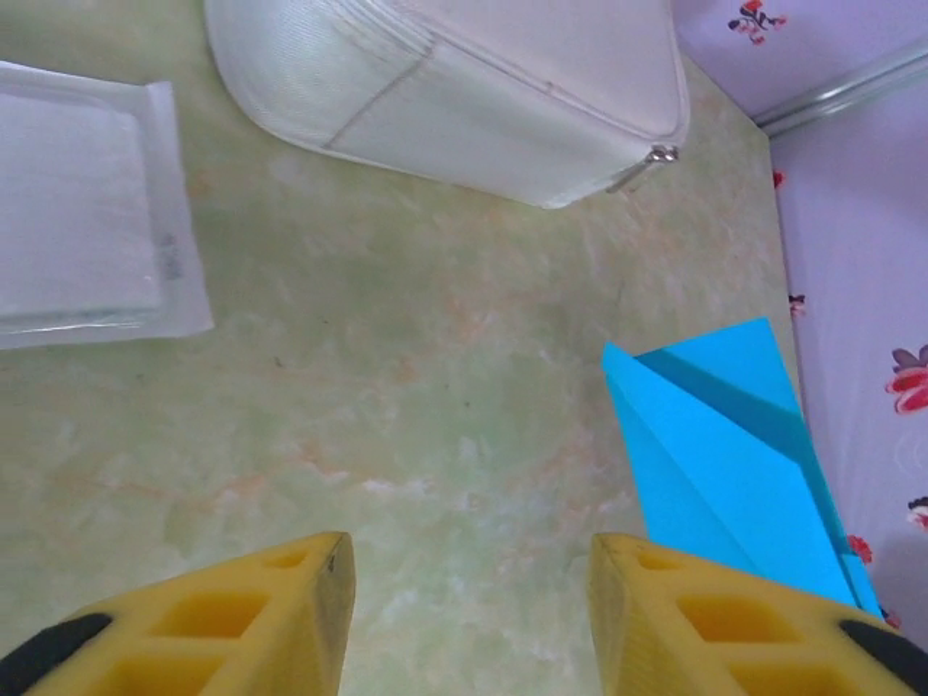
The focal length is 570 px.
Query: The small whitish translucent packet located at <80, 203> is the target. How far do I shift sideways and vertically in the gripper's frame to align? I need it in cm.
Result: 13.6 centimeters left / 2.1 centimeters up
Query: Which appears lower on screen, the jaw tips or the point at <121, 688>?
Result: the point at <121, 688>
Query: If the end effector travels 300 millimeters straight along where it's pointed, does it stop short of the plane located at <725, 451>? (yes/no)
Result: no
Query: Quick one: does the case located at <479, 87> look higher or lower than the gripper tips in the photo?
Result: higher
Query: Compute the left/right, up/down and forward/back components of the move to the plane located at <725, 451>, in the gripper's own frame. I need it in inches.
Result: 4.4 inches right / 3.5 inches down / 5.0 inches forward
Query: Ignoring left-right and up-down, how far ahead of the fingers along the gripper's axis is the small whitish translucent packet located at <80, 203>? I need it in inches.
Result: 4.8 inches
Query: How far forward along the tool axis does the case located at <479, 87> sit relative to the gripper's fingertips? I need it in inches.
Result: 7.5 inches
